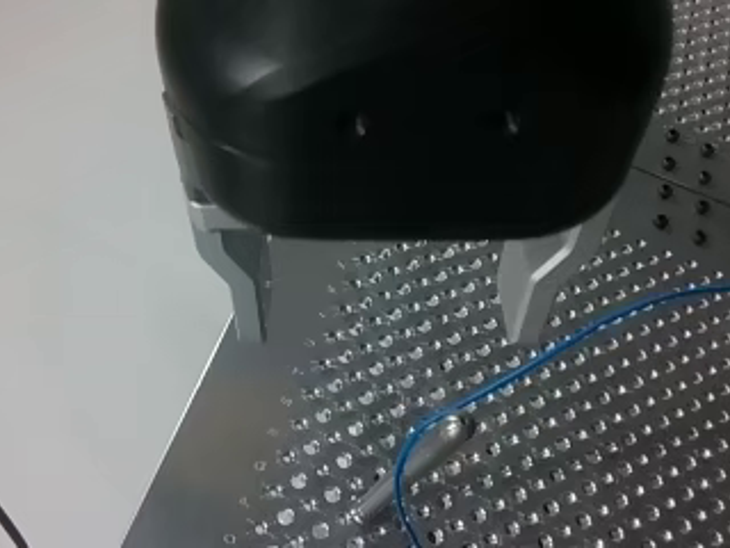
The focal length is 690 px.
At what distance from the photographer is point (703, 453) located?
0.44 m

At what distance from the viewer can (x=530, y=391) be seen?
1.420ft

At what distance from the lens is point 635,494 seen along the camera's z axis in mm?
416

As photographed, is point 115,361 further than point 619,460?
No

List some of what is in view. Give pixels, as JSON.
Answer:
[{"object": "cable", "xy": [578, 336]}, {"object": "metal post", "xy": [423, 448]}]

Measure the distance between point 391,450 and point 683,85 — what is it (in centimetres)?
42.1

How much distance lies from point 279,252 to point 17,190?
16.6 centimetres

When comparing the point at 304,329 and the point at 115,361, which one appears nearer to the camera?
the point at 115,361

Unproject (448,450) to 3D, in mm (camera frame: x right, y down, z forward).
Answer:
(30, 64, 251)

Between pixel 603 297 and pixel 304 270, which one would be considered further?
pixel 603 297

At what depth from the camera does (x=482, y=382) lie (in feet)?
1.41

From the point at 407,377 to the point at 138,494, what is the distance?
6.58 inches

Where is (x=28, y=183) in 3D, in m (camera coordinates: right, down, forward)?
(-0.211, -0.056, 0.429)

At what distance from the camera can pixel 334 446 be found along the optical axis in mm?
389

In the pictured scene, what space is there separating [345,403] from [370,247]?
10.9cm

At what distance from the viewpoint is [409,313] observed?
440mm

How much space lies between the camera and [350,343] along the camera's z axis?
0.42 m

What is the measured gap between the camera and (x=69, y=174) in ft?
1.44
